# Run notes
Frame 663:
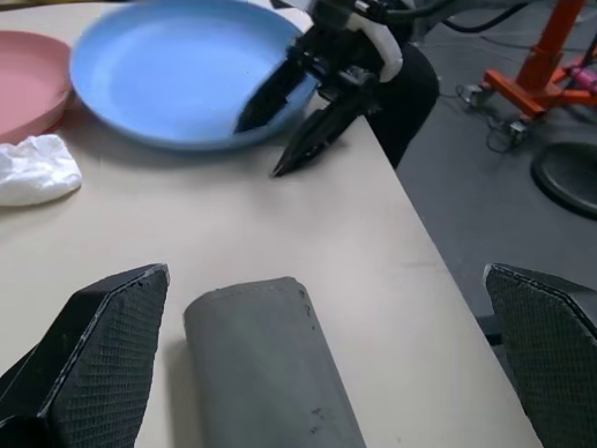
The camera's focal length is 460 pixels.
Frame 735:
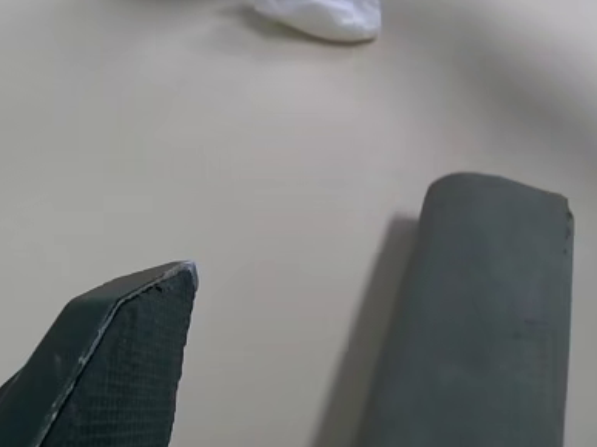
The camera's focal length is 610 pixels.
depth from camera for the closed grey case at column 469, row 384 16.4 centimeters
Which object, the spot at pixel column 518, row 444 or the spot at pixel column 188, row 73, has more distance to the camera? the spot at pixel column 188, row 73
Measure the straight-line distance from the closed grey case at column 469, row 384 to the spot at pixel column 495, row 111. 18.3 centimeters
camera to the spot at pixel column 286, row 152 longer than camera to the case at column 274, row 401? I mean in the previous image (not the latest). yes
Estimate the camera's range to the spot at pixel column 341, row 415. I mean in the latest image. 19.1 centimeters
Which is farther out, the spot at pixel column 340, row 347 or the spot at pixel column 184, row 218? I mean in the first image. the spot at pixel column 184, row 218
